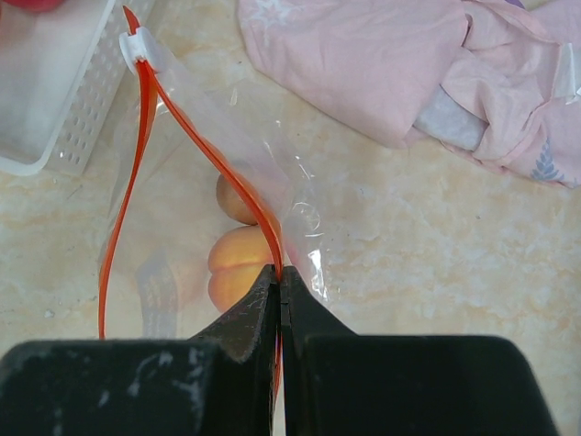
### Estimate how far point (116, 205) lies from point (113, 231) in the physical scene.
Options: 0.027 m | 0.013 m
0.027 m

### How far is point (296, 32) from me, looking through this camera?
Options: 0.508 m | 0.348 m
0.348 m

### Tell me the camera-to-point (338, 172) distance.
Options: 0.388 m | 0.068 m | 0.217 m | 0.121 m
0.388 m

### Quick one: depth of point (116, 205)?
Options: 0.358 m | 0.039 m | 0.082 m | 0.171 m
0.358 m

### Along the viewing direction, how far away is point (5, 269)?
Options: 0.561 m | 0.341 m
0.341 m

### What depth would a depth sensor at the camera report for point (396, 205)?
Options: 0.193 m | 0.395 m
0.395 m

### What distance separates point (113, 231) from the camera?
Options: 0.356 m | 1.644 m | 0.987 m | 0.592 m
0.356 m

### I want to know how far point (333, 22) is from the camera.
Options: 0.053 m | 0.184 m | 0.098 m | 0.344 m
0.344 m

